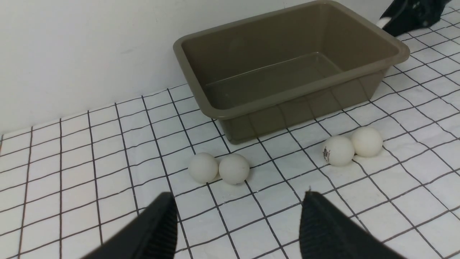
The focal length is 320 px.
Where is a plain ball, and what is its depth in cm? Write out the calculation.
Position in the image: (203, 167)
Edges: (198, 182), (208, 154)
Apparent size = sqrt((208 - 198)^2 + (182 - 154)^2) = 30 px
Physical size ≈ 4.0 cm
Depth = focal length * physical size / apparent size = 320 * 4.0 / 30 = 42.7 cm
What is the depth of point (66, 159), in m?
0.50
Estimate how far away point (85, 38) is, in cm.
50.0
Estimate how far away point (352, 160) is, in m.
0.45
